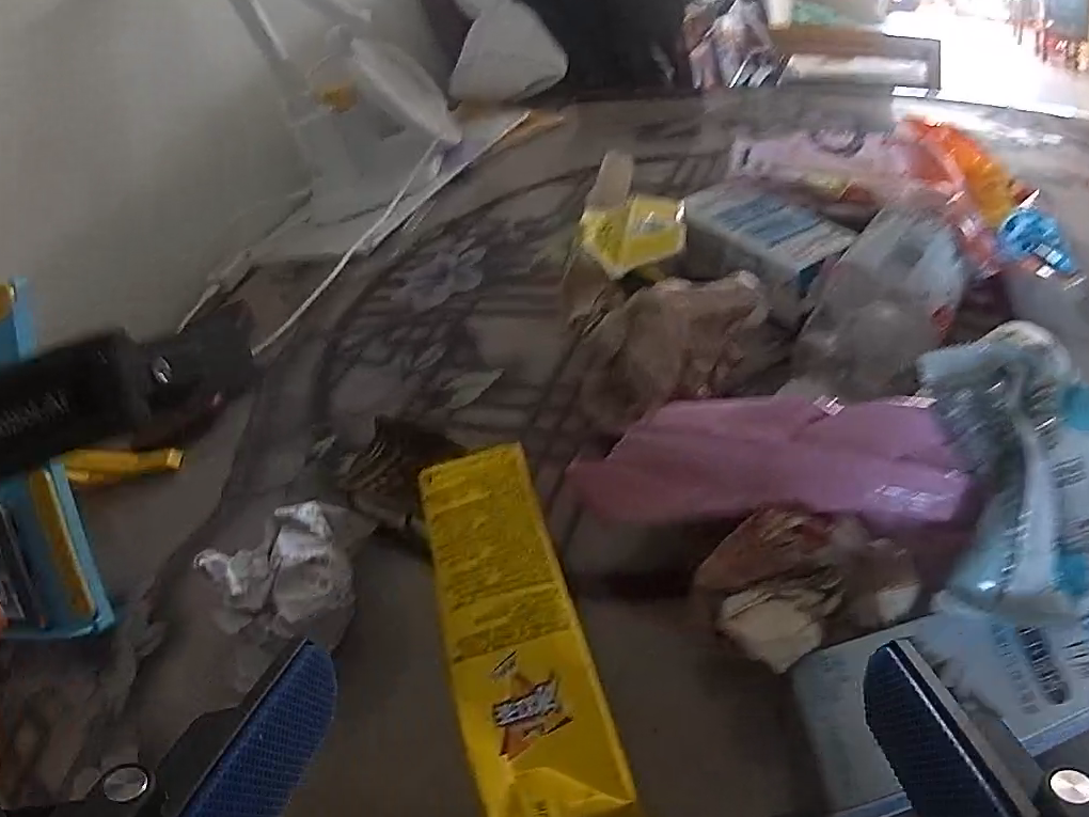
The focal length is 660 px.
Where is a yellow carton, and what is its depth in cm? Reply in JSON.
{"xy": [523, 646], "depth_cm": 16.7}
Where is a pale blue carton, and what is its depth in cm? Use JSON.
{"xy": [1041, 655], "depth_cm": 15.4}
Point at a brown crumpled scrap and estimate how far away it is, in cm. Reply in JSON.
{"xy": [798, 580], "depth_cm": 18.2}
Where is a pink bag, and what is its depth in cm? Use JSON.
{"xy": [775, 467], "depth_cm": 19.4}
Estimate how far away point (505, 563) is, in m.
0.187
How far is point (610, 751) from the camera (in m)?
0.145
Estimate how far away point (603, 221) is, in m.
0.336
